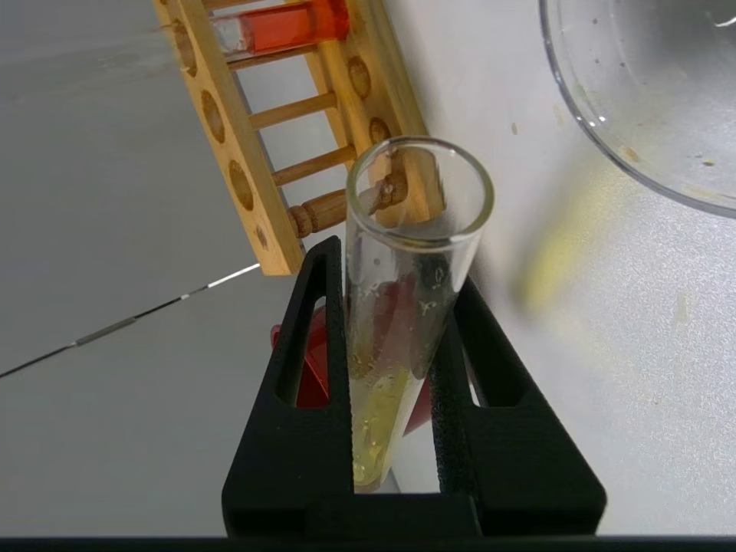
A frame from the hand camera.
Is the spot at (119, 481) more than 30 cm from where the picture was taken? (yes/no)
yes
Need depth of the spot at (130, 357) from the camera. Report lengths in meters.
0.38 m
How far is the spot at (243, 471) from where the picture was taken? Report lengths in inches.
3 in
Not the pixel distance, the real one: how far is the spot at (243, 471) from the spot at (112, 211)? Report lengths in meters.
0.36 m
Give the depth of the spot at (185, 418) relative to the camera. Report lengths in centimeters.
40 cm
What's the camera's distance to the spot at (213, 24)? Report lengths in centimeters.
19 cm
